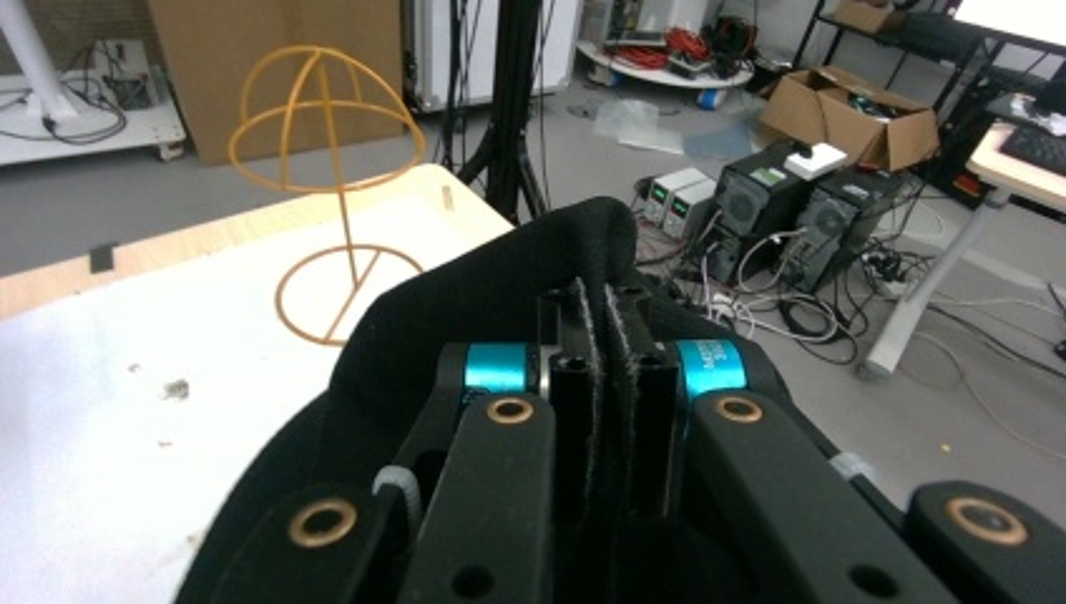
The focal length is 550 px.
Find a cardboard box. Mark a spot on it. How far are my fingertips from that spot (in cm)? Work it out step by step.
Where the fingertips would meet: pixel (576, 333), depth ≈ 11.2 cm
Cardboard box: pixel (808, 111), depth ≈ 236.0 cm
Forward = object depth - fingertip depth = 236.0 - 11.2 = 224.8 cm
Right of the fingertips ≈ 118.6 cm
Down from the fingertips ≈ -82.7 cm
Straight-line distance = √(forward² + right² + down²) = √(224.8² + 118.6² + (-82.7)²) = 267.3 cm
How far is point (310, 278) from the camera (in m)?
0.60
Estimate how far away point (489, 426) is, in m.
0.07
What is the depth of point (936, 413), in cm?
143.9
